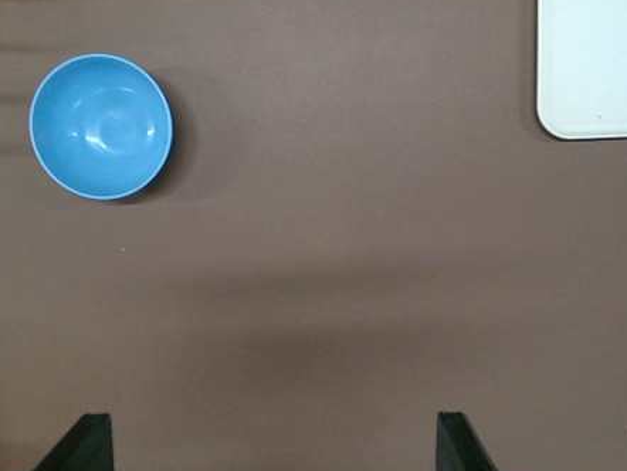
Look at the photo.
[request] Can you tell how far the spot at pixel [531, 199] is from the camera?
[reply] Somewhere near 0.558 m.
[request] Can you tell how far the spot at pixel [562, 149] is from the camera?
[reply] Somewhere near 0.551 m.
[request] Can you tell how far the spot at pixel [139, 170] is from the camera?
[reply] Somewhere near 0.541 m.
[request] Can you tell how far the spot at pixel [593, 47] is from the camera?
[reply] Somewhere near 0.535 m.
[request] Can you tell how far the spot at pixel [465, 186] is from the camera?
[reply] Somewhere near 0.557 m.
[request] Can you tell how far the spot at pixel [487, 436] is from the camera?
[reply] Somewhere near 0.596 m.
